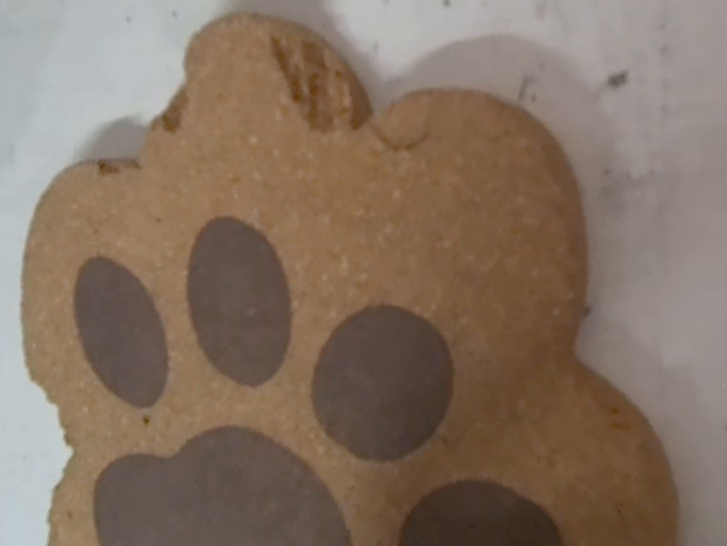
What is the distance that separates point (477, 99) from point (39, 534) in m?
0.13

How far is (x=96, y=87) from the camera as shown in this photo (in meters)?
0.13

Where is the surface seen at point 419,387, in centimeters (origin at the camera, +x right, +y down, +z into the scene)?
(0.9, 1.5, 9.7)

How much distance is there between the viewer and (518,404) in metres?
0.09

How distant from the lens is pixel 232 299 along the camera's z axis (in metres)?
0.11

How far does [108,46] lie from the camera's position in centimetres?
12.9

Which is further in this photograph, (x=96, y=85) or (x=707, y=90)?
(x=96, y=85)

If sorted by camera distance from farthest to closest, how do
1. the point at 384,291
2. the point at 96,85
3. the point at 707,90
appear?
the point at 96,85 > the point at 384,291 > the point at 707,90

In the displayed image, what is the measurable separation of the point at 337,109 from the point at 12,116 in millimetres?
75

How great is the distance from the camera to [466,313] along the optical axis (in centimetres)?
9.2

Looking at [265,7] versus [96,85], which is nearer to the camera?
[265,7]

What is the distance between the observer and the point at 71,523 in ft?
0.47

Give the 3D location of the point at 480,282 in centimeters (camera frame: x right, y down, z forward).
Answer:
(1.6, 0.1, 9.0)

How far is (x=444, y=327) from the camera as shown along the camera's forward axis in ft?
0.31

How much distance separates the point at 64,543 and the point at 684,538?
11.5cm

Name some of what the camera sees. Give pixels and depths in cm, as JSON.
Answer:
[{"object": "paw coaster", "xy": [335, 399], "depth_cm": 10.5}]

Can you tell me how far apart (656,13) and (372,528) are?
0.08 meters

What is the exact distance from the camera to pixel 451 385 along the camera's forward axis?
0.309ft
